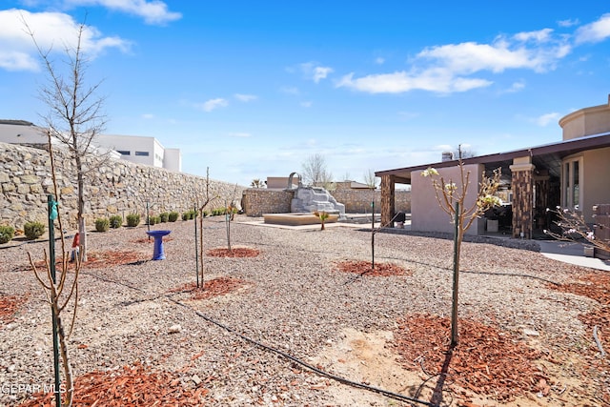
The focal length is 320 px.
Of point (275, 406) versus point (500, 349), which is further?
point (500, 349)

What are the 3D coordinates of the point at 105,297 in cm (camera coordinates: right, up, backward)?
(-316, -149, -506)

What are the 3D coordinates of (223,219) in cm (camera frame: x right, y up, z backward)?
(-527, -105, -2067)

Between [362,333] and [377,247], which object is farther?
[377,247]

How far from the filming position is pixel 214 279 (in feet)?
20.0

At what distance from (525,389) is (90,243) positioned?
38.2 feet

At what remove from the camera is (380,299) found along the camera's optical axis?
16.3 feet

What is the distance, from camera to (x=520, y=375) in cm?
291

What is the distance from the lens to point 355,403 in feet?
8.50

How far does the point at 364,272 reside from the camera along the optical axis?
6676 mm

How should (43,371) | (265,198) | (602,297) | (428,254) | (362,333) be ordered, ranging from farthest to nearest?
1. (265,198)
2. (428,254)
3. (602,297)
4. (362,333)
5. (43,371)

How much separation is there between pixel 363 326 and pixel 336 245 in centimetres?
643

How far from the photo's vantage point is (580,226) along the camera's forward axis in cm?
1005

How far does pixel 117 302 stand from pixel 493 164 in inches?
563

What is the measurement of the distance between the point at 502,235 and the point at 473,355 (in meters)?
11.2

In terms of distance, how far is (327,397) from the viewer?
8.69ft

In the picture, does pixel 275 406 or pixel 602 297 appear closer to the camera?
pixel 275 406

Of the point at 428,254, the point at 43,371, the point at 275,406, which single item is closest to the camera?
the point at 275,406

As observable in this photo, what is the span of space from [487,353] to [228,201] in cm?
2697

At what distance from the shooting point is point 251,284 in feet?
19.0

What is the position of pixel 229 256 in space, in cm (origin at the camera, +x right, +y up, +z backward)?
(-198, -139, -834)

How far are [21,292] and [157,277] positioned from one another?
6.72 ft

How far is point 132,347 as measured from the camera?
11.2ft
